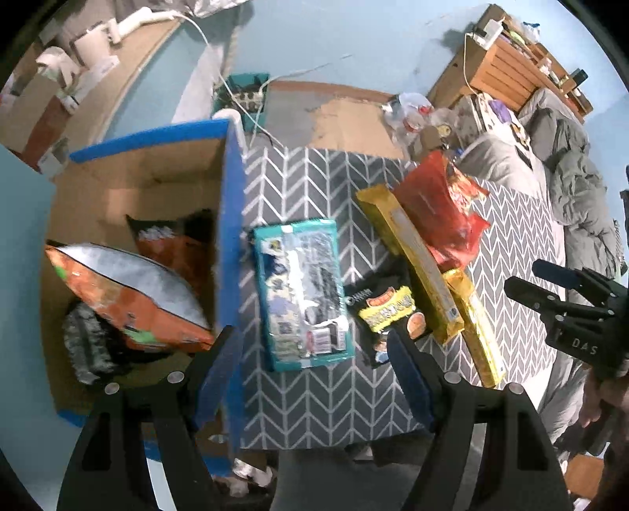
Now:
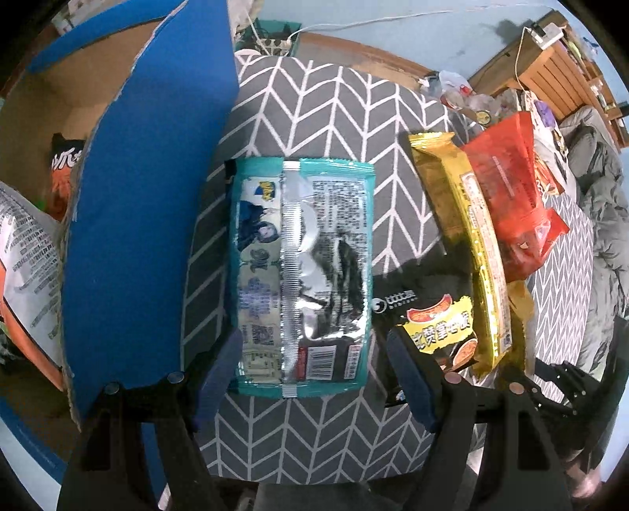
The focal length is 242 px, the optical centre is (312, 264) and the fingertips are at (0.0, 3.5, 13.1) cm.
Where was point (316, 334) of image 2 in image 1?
[316, 322]
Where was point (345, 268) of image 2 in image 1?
[326, 282]
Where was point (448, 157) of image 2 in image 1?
[382, 201]
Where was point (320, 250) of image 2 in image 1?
[310, 274]
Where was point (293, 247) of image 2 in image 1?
[295, 275]
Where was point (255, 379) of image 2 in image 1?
[283, 358]
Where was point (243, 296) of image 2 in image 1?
[271, 306]
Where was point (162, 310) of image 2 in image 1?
[226, 318]
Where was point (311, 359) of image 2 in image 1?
[315, 338]
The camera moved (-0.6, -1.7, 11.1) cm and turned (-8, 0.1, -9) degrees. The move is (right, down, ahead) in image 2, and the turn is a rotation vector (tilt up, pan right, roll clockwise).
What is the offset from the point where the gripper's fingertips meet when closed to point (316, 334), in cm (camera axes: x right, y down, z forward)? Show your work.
In image 1: (316, 322)
Lens distortion: small
Without the rotation = (316, 322) rotated by (8, -0.1, 9) degrees = (309, 287)
Shift in y = 287 − 334 = -47 px
Pixels from centre = 287 − 264 = 23 px
Depth = (focal length × move down − pixels from centre × move ahead) / shift = (242 × (-1.7) − 23 × 11.1) / (-47) = (-411.4 − 255.3) / (-47) = -666.7 / (-47) = 14.2 cm
Right of the camera = (x − centre x) × depth / focal length = (316 − 312) × 14.2 / 242 = 0.2 cm
Down from the camera = (y − centre y) × depth / focal length = (334 − 264) × 14.2 / 242 = 4.1 cm
From the fingertips = (right, down, depth) − fingertips = (0.2, 4.1, 14.2) − (0.0, 3.5, 13.1) = (0.2, 0.6, 1.1) cm
Between the fingers? maybe
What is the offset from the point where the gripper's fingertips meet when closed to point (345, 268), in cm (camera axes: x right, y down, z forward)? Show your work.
In image 1: (326, 282)
Lens distortion: small
Without the rotation = (326, 282) rotated by (8, -0.1, 9) degrees = (325, 250)
Shift in x = 325 − 345 = -20 px
Pixels from centre = 325 − 312 = 13 px
Depth = (focal length × move right − pixels from centre × move ahead) / shift = (242 × (-0.6) − 13 × 11.1) / (-20) = (-145.2 − 144.3) / (-20) = -289.5 / (-20) = 14.5 cm
Right of the camera = (x − centre x) × depth / focal length = (345 − 312) × 14.5 / 242 = 2.0 cm
Down from the camera = (y − centre y) × depth / focal length = (268 − 264) × 14.5 / 242 = 0.2 cm
From the fingertips = (right, down, depth) − fingertips = (2.0, 0.2, 14.5) − (0.0, 3.5, 13.1) = (2.0, -3.3, 1.4) cm
Between the fingers? no
